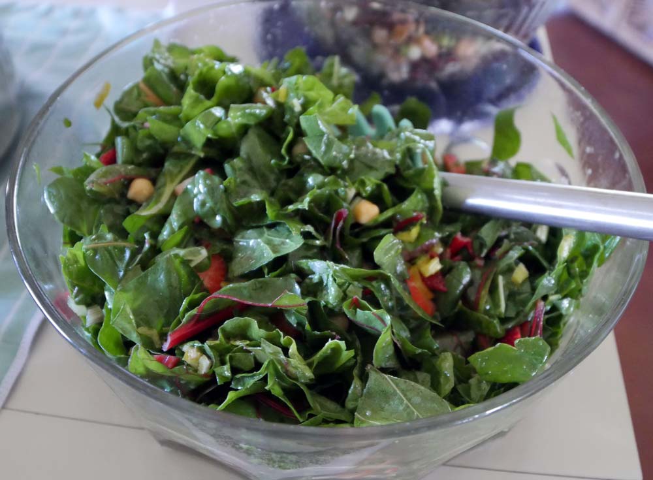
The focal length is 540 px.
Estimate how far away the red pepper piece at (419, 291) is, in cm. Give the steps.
Edge pixels: (408, 270), (433, 314)
True size ~ 2.1 cm
Size in the image = sqrt((433 - 408)**2 + (314 - 270)**2) = 51 px
Depth = focal length * true size / size in the image = 540 * 2.1 / 51 = 22.2 cm
